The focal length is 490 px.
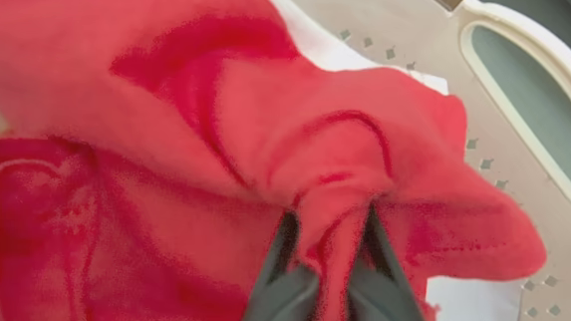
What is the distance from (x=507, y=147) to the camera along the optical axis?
0.211 m

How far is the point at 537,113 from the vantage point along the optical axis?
0.380 metres

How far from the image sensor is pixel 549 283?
0.210 m

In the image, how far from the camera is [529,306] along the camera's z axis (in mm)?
220

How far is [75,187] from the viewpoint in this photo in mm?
147

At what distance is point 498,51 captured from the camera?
1.309ft

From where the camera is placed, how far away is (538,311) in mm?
214

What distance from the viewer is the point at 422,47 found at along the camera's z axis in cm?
22.7
